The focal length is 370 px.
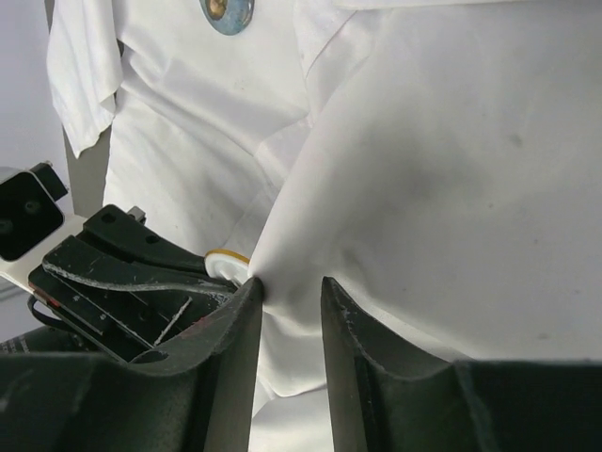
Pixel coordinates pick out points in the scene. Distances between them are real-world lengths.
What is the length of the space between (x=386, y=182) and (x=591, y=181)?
7.1cm

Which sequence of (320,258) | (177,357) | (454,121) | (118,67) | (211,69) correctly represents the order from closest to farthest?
(177,357), (454,121), (320,258), (211,69), (118,67)

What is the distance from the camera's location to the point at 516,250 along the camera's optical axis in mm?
138

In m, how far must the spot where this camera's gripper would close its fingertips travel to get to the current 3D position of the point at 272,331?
0.037

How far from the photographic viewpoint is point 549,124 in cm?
11.7

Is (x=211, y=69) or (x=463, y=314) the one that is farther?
(x=211, y=69)

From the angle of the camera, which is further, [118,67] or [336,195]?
[118,67]

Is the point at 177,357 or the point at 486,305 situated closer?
the point at 177,357

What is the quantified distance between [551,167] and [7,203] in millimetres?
264

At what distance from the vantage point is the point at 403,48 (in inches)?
5.49

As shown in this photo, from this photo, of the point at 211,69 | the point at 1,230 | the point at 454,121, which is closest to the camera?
the point at 454,121

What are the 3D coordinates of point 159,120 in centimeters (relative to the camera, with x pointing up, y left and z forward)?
(9.5, 12.4, 32.0)

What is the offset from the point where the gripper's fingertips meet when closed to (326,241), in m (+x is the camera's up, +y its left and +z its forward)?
(0.015, -0.015, 0.010)

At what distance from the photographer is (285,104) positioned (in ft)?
0.665

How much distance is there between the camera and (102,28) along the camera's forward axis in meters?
0.282

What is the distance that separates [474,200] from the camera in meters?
0.146

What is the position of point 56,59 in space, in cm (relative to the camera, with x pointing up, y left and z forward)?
(21.6, 31.2, 46.5)

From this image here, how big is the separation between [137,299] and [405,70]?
0.590 feet

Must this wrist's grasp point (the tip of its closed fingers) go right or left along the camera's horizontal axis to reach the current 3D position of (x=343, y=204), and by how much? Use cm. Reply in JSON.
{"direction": "right", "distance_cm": 2.2}

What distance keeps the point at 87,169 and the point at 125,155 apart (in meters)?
0.223

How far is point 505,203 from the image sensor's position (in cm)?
13.7

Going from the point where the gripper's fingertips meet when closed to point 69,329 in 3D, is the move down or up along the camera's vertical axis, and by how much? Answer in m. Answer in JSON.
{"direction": "down", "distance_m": 0.040}

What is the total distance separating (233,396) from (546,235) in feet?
0.390

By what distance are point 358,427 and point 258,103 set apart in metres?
0.193

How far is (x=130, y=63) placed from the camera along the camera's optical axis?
304 mm

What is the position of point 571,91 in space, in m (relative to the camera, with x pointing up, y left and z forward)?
(0.041, -0.082, 0.110)

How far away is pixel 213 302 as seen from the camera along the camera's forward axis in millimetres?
182
